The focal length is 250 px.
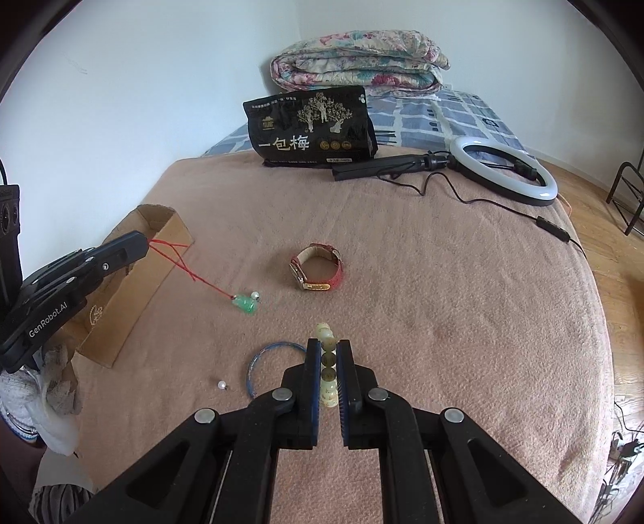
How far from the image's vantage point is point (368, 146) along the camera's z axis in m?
0.381

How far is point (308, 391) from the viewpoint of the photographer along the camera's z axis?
7.6 centimetres

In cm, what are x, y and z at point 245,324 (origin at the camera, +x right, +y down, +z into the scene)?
(-8.3, 6.6, 25.3)

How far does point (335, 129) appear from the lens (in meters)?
0.378

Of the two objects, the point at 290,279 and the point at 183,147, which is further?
the point at 183,147

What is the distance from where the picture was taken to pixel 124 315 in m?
0.255

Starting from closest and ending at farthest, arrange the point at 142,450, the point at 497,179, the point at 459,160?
the point at 142,450 < the point at 497,179 < the point at 459,160

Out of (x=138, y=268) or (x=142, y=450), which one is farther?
(x=138, y=268)

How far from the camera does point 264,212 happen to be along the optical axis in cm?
38.0

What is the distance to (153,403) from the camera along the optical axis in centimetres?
20.1

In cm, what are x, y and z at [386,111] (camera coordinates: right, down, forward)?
(21.3, -50.7, 70.7)

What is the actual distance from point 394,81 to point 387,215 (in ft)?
2.742

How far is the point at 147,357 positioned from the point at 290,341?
19.4 cm

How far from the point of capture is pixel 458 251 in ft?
0.907

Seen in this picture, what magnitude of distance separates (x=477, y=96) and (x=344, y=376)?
1.538 m

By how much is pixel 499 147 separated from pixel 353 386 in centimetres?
64.7

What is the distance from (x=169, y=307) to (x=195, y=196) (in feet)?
0.917

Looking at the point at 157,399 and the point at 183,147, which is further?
the point at 183,147

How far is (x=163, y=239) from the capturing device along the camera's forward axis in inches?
11.95

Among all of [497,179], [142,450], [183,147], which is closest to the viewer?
[142,450]

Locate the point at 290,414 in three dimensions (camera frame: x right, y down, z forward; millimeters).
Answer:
(-10, 48, 67)

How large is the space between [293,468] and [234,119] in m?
1.034

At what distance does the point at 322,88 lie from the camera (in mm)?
891
